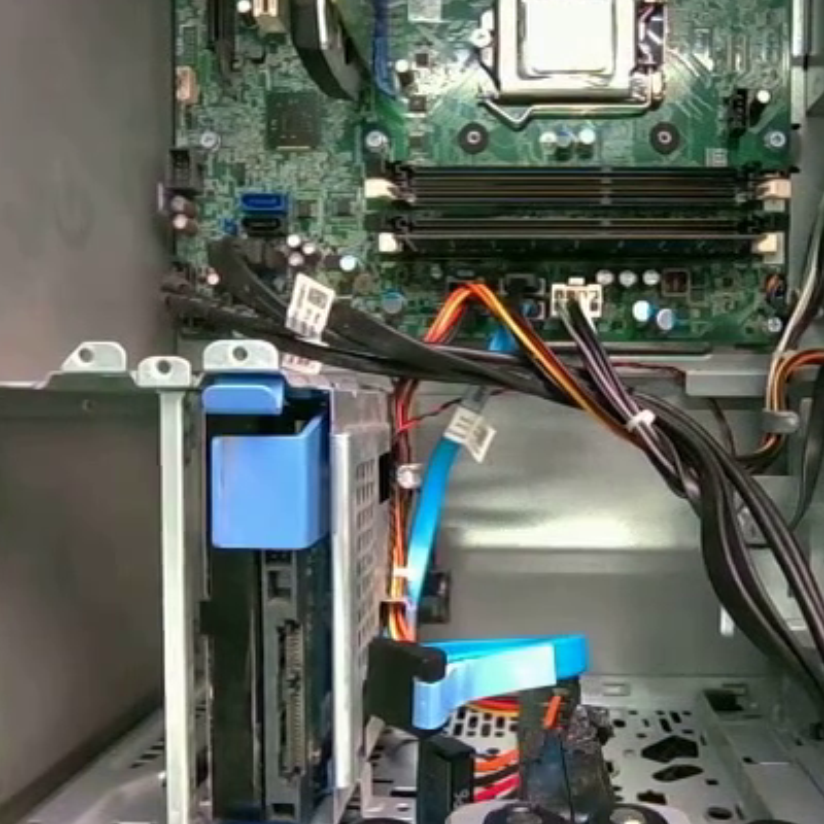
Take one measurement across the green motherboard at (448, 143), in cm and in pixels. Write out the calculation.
True size ≈ 24.3 cm
Endpoints: (176, 143), (792, 143)
Apparent size = 792 - 176 = 616 px
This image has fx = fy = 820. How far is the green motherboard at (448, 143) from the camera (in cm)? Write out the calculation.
Distance = focal length · true size / apparent size = 820 · 24.3 / 616 = 32.3 cm
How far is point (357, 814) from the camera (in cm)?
22.3
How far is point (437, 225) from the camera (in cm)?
31.0
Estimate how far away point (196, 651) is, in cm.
19.8
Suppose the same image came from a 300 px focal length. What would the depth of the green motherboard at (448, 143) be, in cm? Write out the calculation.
Distance = focal length · true size / apparent size = 300 · 24.3 / 616 = 11.8 cm
